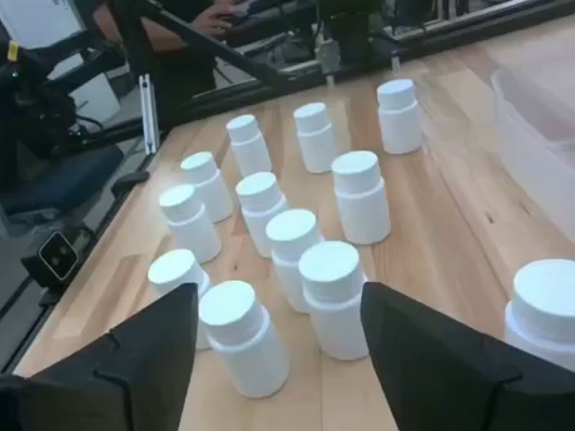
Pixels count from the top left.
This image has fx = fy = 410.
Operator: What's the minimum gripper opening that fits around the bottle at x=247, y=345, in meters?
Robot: About 0.037 m.
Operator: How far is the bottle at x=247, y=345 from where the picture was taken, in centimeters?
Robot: About 23.3 cm.
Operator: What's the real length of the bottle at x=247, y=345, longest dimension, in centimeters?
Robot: About 7.8 cm.
